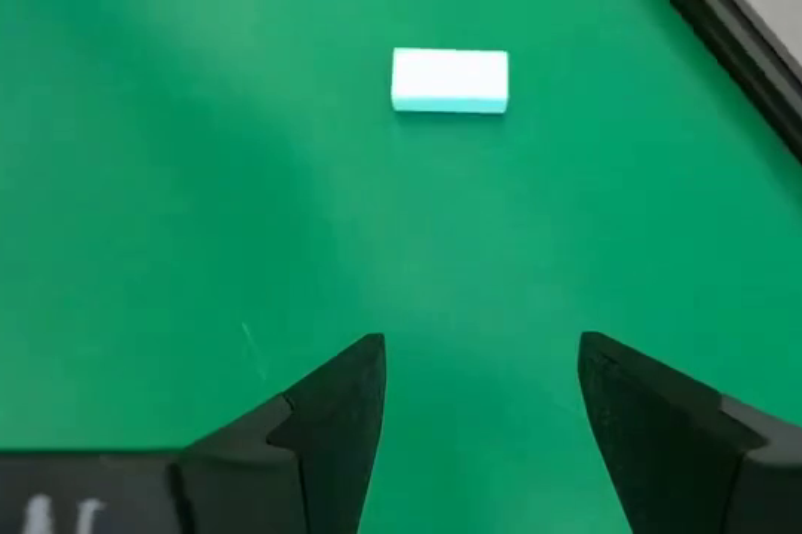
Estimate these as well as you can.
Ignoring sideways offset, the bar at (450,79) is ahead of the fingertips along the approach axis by 0.17 m.
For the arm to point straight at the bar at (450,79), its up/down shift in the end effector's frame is 0.06 m up.
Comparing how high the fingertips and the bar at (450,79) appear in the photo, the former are lower.
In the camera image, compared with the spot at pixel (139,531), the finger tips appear higher.
